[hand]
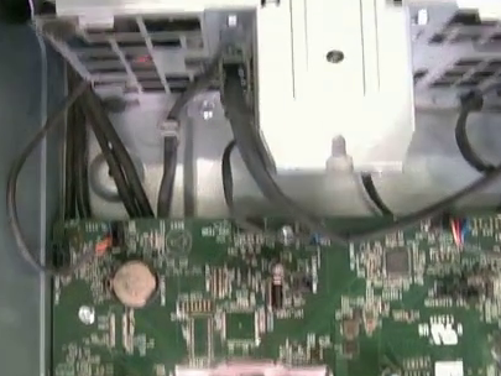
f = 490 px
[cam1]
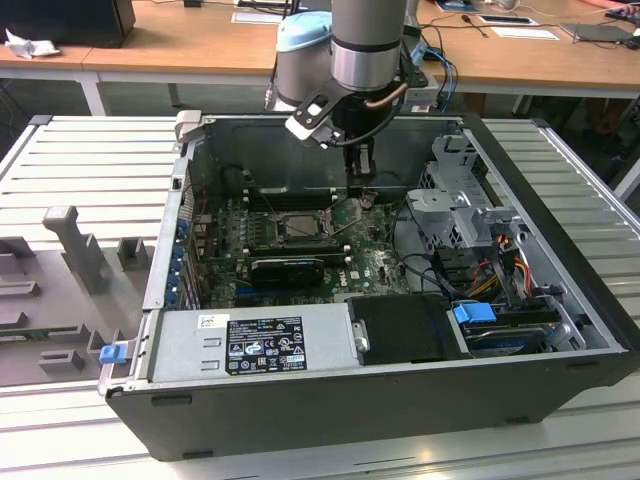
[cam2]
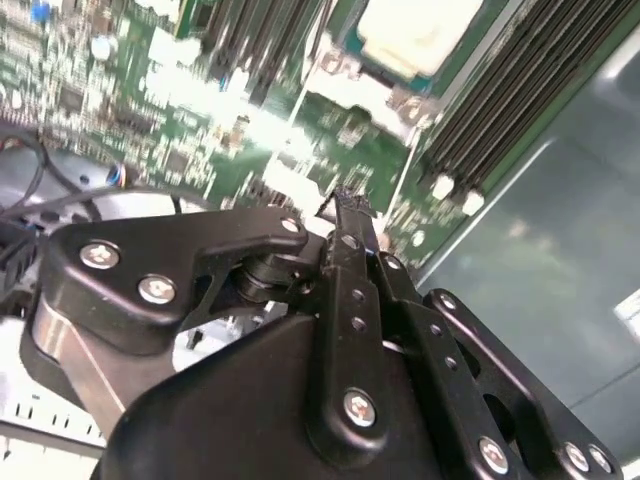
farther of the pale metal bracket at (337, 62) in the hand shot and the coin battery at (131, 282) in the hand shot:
coin battery
